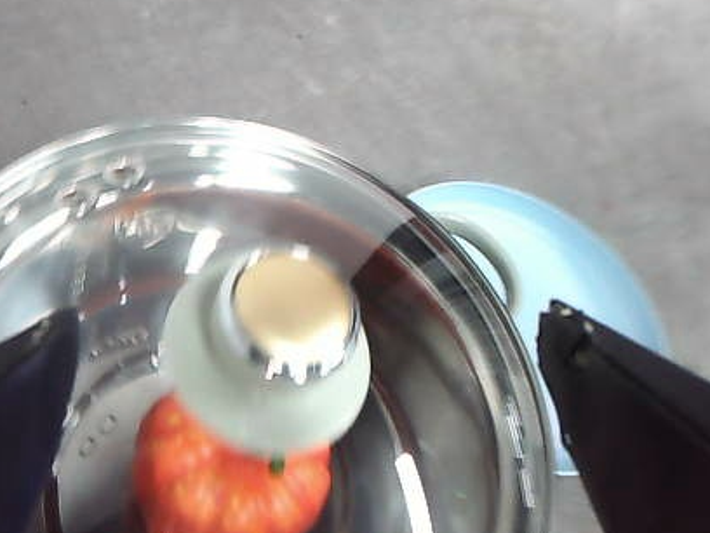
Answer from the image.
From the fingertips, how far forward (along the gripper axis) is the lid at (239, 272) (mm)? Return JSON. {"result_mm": 107}
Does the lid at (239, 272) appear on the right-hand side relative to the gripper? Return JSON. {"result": false}
